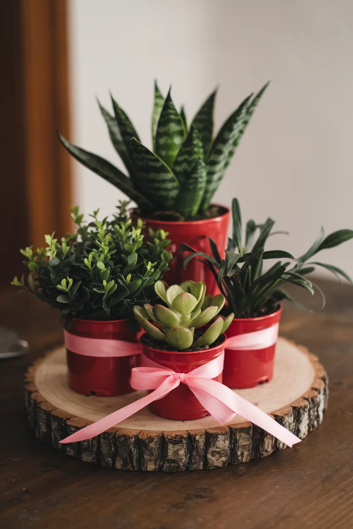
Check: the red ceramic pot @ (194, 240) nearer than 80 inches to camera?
Yes
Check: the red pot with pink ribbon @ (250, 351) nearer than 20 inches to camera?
No
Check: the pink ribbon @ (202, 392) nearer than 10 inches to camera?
No
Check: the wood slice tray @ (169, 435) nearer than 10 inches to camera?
No
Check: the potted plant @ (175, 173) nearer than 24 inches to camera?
No
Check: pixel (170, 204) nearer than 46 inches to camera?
Yes
